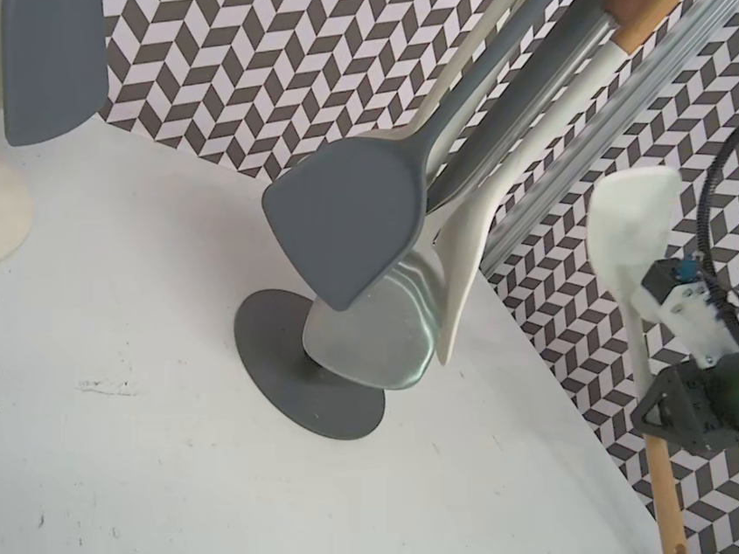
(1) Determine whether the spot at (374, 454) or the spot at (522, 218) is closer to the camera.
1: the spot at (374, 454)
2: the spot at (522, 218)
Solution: 1
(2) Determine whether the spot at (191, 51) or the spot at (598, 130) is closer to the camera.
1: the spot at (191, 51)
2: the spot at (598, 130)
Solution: 1
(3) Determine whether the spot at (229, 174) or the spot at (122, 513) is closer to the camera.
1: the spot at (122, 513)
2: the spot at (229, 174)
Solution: 1
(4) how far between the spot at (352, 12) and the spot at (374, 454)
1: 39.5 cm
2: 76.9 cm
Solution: 1
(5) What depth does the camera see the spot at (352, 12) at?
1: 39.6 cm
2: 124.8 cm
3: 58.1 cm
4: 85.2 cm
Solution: 3
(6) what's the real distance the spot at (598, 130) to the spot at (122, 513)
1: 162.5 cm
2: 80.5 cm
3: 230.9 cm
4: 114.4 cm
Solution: 2
